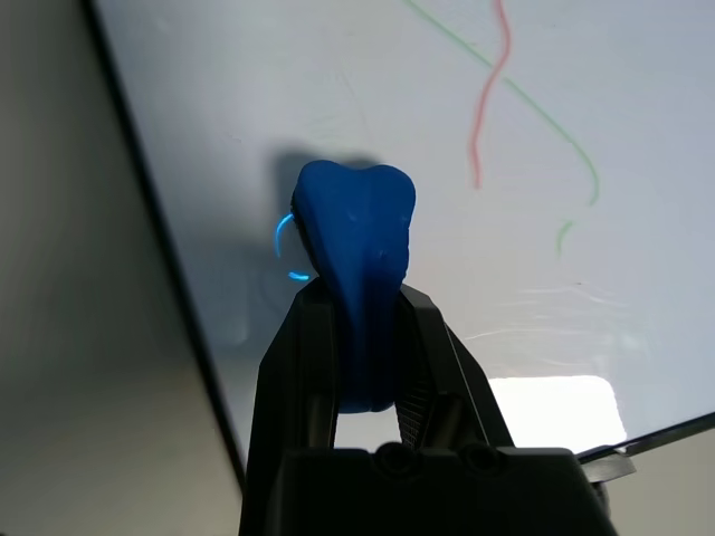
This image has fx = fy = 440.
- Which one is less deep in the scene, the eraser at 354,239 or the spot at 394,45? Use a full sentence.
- Between the spot at 394,45 and the eraser at 354,239, the nearer to the camera turns out to be the eraser at 354,239.
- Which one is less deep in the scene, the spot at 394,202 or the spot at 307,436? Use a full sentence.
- Between the spot at 307,436 and the spot at 394,202, the nearer to the camera turns out to be the spot at 307,436.
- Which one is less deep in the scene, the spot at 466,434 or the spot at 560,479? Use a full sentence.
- Between the spot at 560,479 and the spot at 466,434, the nearer to the camera turns out to be the spot at 560,479.
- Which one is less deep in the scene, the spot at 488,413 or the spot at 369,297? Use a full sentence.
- Between the spot at 369,297 and the spot at 488,413, the nearer to the camera turns out to be the spot at 488,413.
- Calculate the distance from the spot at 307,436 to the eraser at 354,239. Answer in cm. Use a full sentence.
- Measured point to point, the spot at 307,436 and the eraser at 354,239 are 6.3 cm apart.
